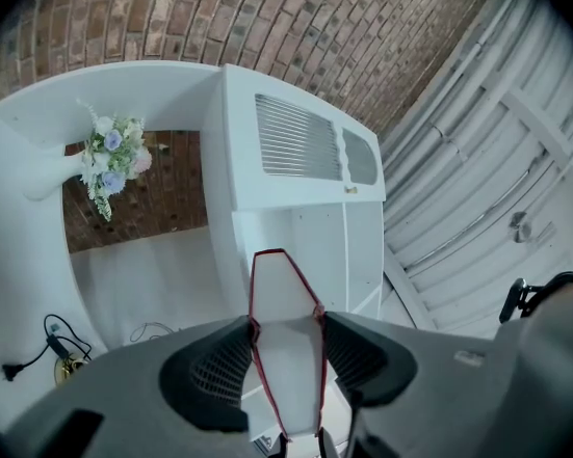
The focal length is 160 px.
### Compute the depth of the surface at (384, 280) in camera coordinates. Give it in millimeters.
1433 mm

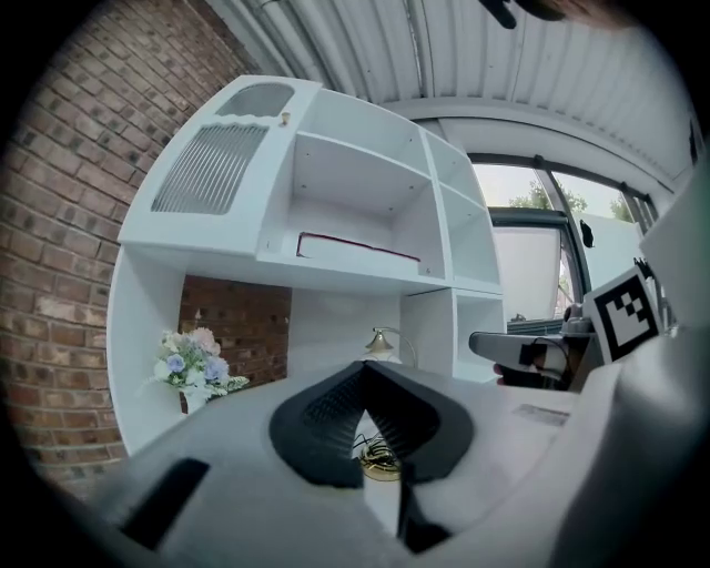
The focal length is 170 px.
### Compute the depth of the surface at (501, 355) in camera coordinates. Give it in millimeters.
120 mm

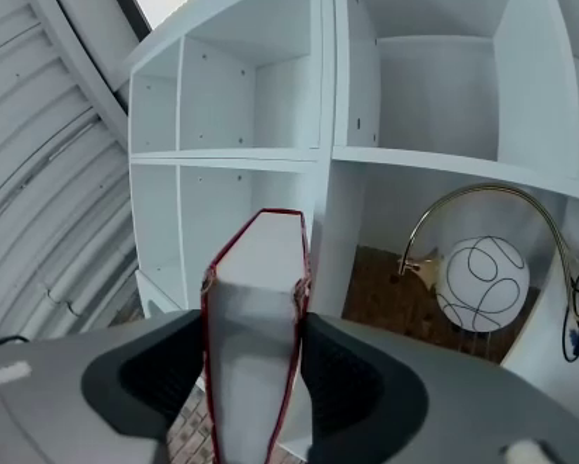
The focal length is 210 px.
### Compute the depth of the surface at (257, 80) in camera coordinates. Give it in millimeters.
507 mm

